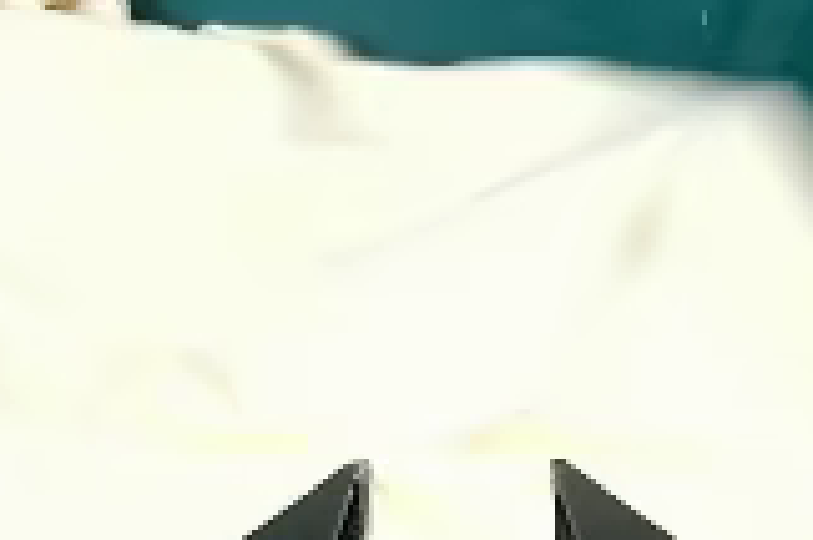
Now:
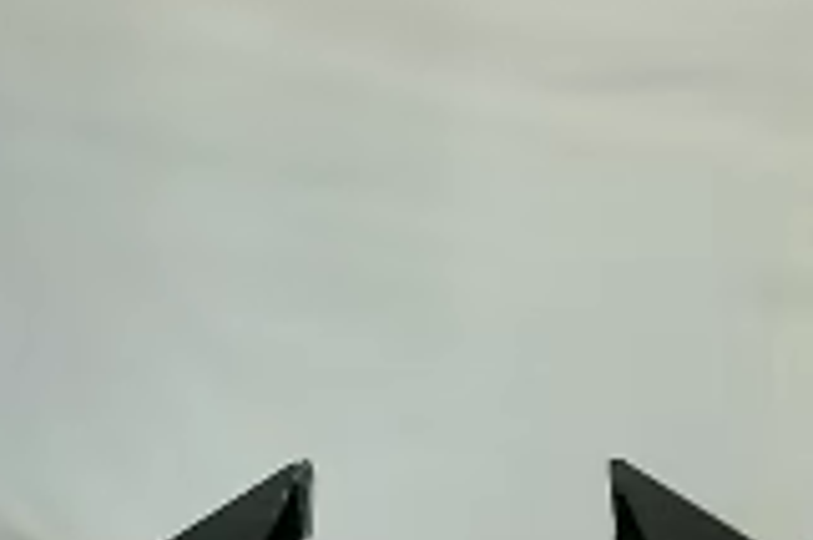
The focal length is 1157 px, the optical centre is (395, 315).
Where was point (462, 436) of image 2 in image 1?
out of view
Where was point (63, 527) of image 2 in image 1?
out of view
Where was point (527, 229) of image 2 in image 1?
out of view
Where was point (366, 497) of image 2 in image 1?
out of view
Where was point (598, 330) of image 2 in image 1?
out of view
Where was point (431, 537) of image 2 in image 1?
out of view
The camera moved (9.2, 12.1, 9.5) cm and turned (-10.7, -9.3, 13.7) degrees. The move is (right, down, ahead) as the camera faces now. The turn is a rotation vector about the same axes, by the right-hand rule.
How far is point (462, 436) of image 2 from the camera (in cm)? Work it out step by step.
Same point in image 1: out of view, so can't triangulate
Estimated depth: about 35.2 cm
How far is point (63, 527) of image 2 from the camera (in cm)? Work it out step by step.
Same point in image 1: out of view, so can't triangulate
Estimated depth: about 41.5 cm
